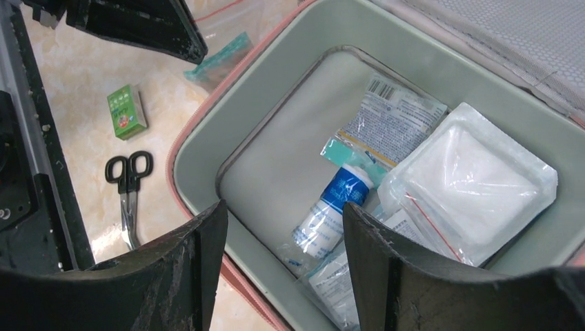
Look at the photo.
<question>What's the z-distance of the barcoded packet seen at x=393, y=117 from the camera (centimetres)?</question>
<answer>Roughly 26.4 centimeters</answer>
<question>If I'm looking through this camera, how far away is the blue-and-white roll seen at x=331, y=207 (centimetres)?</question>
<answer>Roughly 24.5 centimeters</answer>
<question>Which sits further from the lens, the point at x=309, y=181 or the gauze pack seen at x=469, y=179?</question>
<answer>The point at x=309, y=181</answer>
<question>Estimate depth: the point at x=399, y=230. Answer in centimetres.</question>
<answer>Roughly 23.4 centimeters</answer>
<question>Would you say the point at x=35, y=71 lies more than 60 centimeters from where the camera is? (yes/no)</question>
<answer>No</answer>
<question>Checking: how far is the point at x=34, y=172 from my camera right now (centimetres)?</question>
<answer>Roughly 38.4 centimeters</answer>
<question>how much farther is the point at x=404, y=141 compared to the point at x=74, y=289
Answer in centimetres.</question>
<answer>Roughly 21.7 centimeters</answer>
